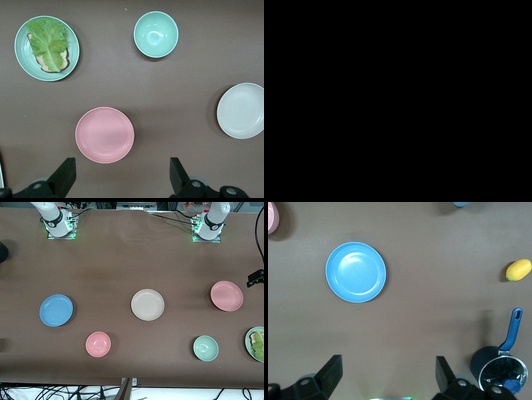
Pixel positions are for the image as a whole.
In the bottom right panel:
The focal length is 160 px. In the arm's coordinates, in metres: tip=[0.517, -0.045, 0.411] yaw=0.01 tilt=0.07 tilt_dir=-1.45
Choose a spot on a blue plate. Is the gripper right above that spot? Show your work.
Blue plate: pixel (356, 272)
Where the gripper would land: (396, 297)
Gap right in the picture ≈ -0.135 m
Gap up in the picture ≈ 0.091 m
Picture right, in the arm's axes = (cos(yaw), sin(yaw)) = (cos(0.01), sin(0.01)) = (1.000, 0.010)
Picture up, in the arm's axes = (-sin(yaw), cos(yaw)) = (-0.010, 1.000)
Move = gap right · picture right + gap up · picture up = -0.135 · (1.000, 0.010) + 0.091 · (-0.010, 1.000) = (-0.136, 0.090) m
Goal = tip + move = (0.517, -0.045) + (-0.136, 0.090) = (0.381, 0.045) m
Length of the move = √((-0.136)² + 0.090²) = 0.163 m
Lined up (within 0.02 m)? 0.163 ≥ 0.02, so no
